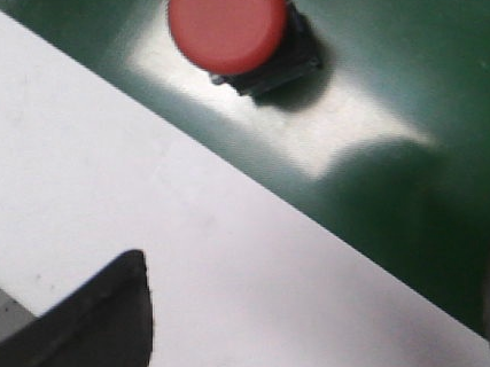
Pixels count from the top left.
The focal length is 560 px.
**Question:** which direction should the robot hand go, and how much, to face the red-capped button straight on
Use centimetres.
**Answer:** 2.5 cm left, 4.9 cm up

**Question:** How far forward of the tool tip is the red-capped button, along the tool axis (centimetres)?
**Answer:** roughly 4.7 cm

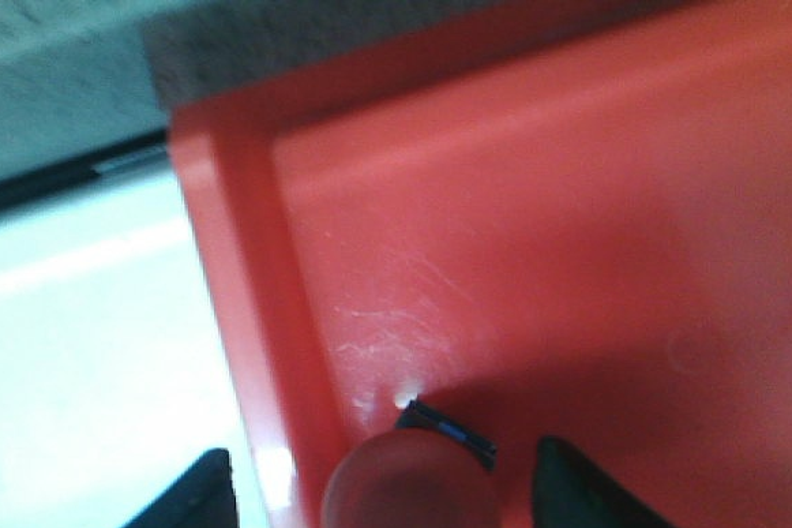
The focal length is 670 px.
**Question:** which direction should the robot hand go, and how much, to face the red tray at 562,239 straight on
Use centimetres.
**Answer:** 5.4 cm right, 1.7 cm up

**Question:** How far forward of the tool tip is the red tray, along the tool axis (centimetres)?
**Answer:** roughly 11.1 cm

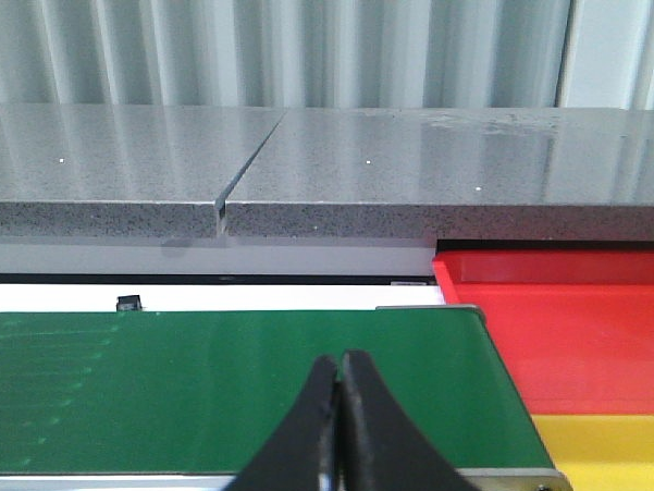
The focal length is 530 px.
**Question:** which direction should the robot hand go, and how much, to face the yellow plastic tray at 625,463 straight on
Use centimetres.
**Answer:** 17.5 cm right, 17.2 cm down

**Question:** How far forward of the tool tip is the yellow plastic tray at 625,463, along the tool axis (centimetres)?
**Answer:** roughly 17.2 cm

